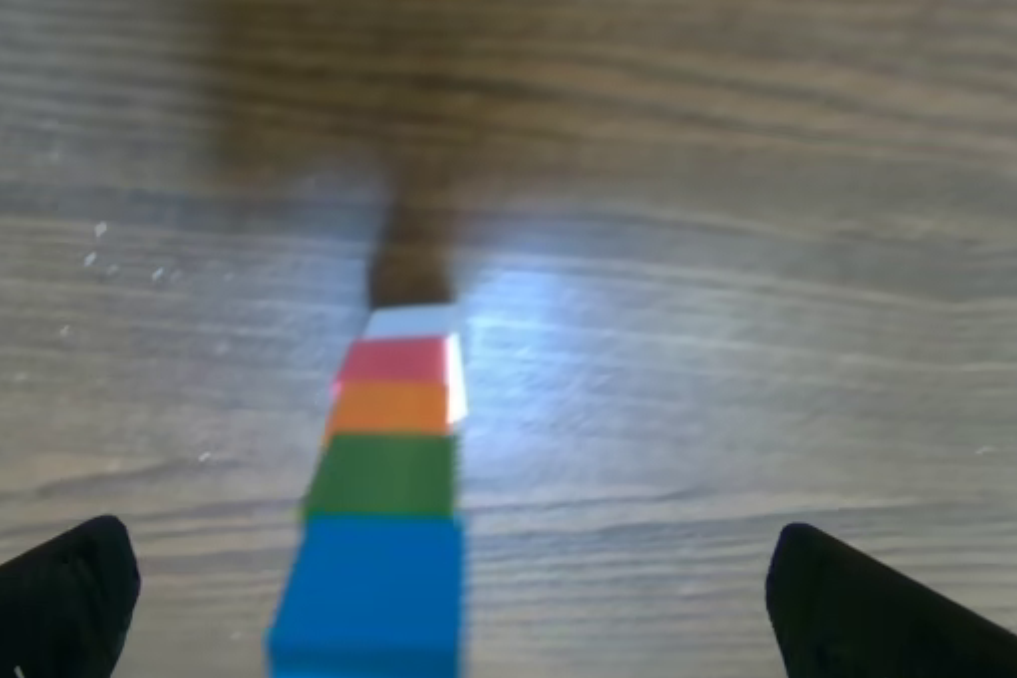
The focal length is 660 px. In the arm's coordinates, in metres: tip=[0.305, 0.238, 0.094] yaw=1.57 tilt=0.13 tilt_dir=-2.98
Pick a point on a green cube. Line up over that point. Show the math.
Green cube: at (384, 476)
Where the gripper would land: (457, 463)
Offset right in the image ≈ -0.014 m
Offset up in the image ≈ -0.002 m
Image right, in the arm's axes = (cos(yaw), sin(yaw)) = (cos(1.57), sin(1.57)) = (0.001, 1.000)
Image up, in the arm's axes = (-sin(yaw), cos(yaw)) = (-1.000, 0.001)
Move = offset right × image right + offset up × image up = -0.014 × (0.001, 1.000) + (-0.002) × (-1.000, 0.001) = (0.002, -0.014) m
Goal = tip + move = (0.305, 0.238) + (0.002, -0.014) = (0.307, 0.224) m
Distance to move = √(0.002² + (-0.014)²) = 0.014 m
Already lined up (within 0.02 m)? 0.014 < 0.02, so yes
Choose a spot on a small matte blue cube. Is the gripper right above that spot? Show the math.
Small matte blue cube: at (366, 630)
Where the gripper would land: (457, 463)
Offset right in the image ≈ -0.013 m
Offset up in the image ≈ -0.010 m
Image right, in the arm's axes = (cos(yaw), sin(yaw)) = (cos(1.57), sin(1.57)) = (0.001, 1.000)
Image up, in the arm's axes = (-sin(yaw), cos(yaw)) = (-1.000, 0.001)
Move = offset right × image right + offset up × image up = -0.013 × (0.001, 1.000) + (-0.010) × (-1.000, 0.001) = (0.010, -0.013) m
Goal = tip + move = (0.305, 0.238) + (0.010, -0.013) = (0.315, 0.225) m
Distance to move = √(0.010² + (-0.013)²) = 0.016 m
Lined up (within 0.02 m)? 0.016 < 0.02, so yes
